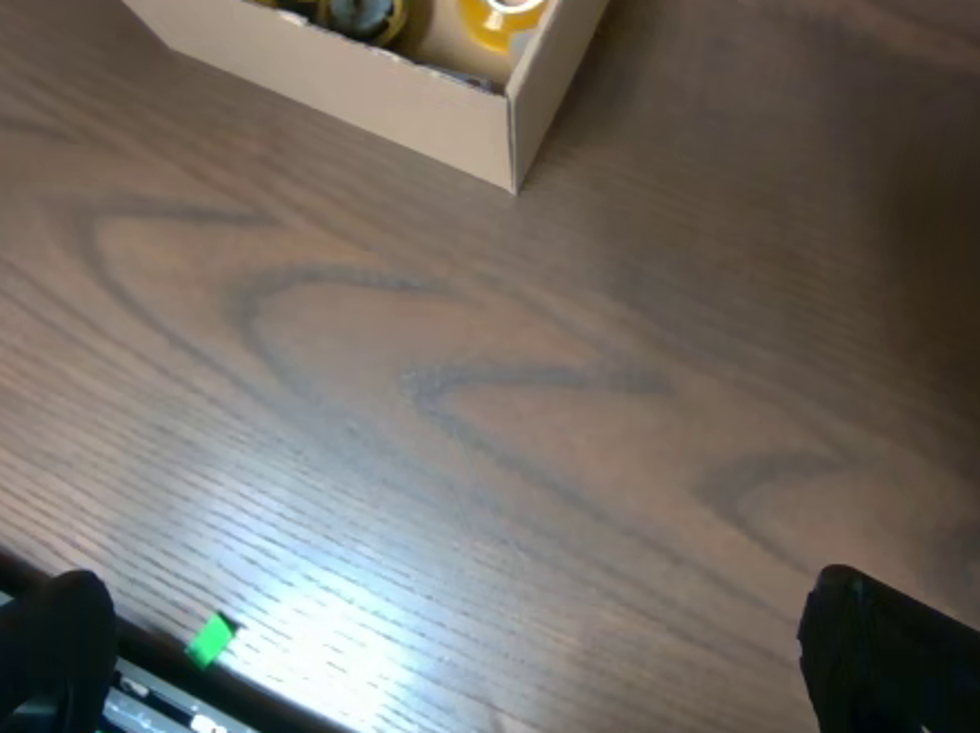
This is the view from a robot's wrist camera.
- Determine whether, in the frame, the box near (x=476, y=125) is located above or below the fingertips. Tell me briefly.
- In the frame, the box near (x=476, y=125) is above the fingertips.
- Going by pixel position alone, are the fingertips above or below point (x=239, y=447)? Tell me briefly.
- In the photo, the fingertips are below point (x=239, y=447).
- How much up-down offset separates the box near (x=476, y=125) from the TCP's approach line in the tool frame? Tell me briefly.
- 4.0 centimeters up in the wrist view.
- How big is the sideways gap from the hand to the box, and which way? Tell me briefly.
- Best guess: 1.0 centimeters right.
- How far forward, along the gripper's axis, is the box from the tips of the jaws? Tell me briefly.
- 21.0 centimeters.
